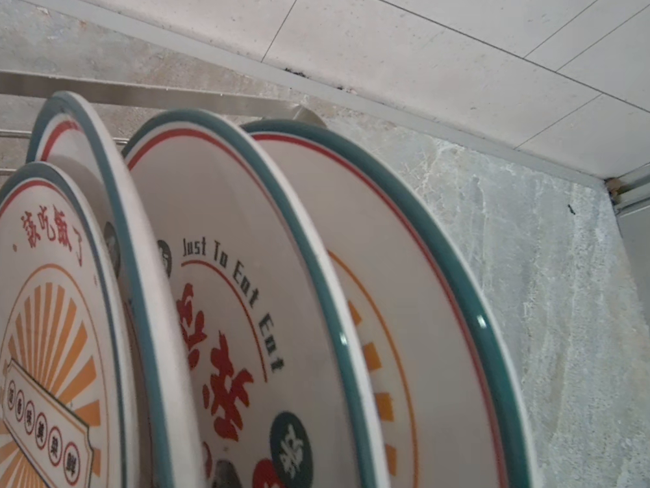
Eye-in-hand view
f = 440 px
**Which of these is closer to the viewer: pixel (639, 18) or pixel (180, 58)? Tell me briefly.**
The closer one is pixel (180, 58).

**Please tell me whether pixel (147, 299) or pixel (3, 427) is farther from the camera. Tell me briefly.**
Farther: pixel (3, 427)

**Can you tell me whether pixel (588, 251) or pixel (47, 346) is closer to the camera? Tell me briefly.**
It looks like pixel (47, 346) is nearer.

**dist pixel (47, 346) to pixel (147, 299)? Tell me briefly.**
It's about 9.2 cm.

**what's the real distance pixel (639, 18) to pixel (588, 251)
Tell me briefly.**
My estimate is 20.2 cm.

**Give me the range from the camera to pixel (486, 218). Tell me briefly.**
That's 47.6 cm.

